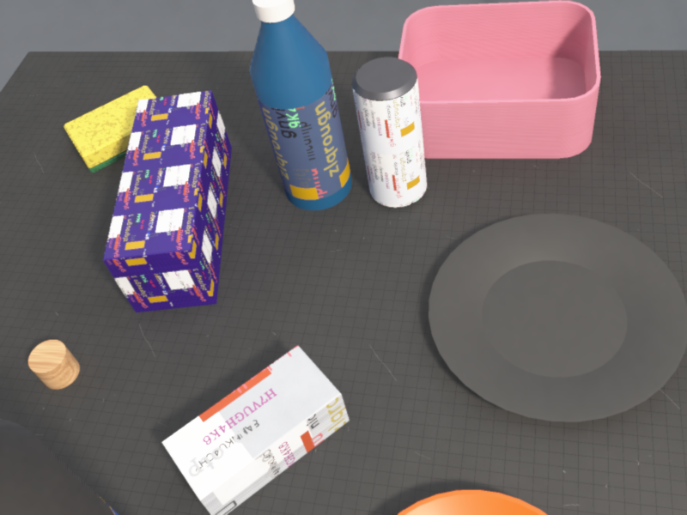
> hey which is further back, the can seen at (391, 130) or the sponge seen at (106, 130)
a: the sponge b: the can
a
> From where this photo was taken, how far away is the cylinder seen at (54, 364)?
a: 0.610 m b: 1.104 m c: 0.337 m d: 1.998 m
a
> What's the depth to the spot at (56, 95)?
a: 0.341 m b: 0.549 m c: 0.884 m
c
